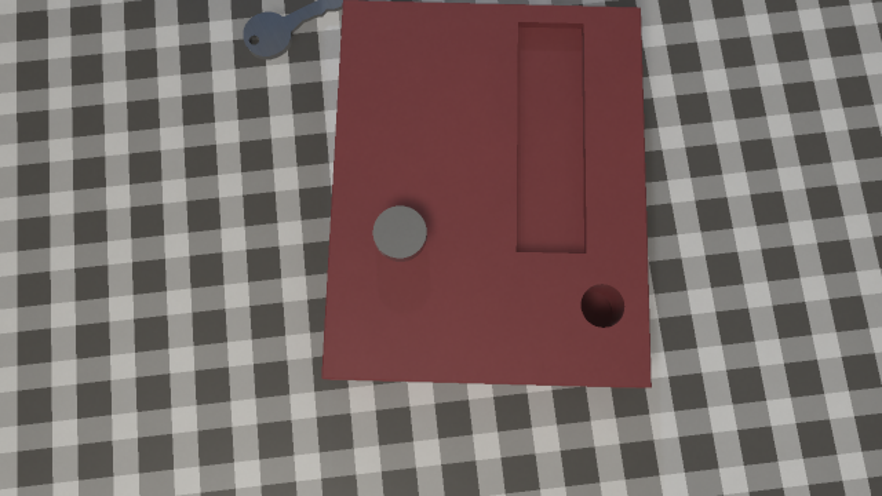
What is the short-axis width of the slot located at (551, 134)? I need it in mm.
24

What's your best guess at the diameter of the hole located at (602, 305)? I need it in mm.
15

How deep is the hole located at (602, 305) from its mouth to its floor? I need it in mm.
18

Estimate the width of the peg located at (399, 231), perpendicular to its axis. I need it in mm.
18

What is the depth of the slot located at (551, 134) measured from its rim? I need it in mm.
4

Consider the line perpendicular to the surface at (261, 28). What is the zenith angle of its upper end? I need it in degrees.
1

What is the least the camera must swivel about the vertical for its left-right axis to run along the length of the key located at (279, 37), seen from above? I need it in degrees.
19

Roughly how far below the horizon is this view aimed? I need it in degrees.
79

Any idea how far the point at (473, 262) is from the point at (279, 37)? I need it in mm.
119

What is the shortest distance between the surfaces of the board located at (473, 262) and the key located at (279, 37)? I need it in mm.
7

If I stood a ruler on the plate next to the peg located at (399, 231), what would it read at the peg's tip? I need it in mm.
7

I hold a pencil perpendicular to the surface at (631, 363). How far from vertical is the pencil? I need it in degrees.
0

